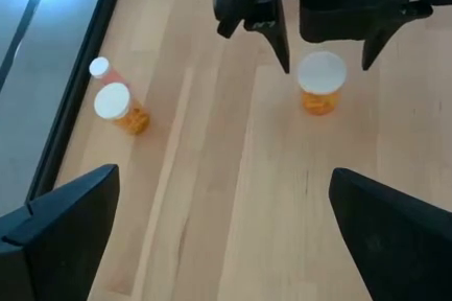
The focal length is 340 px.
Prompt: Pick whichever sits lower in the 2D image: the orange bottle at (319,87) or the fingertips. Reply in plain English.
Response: The fingertips are lower in the 2D image.

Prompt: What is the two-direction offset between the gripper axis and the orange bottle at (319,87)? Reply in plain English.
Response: The alignment correction needed for the orange bottle at (319,87) in gripper coordinates is 110 mm right and 22 mm down.

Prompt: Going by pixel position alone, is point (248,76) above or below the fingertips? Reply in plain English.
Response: Point (248,76) appears above the fingertips in the camera image.

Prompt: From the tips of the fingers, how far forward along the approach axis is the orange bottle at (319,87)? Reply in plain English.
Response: For the fingertips to be even with the orange bottle at (319,87), the arm must advance 222 mm.

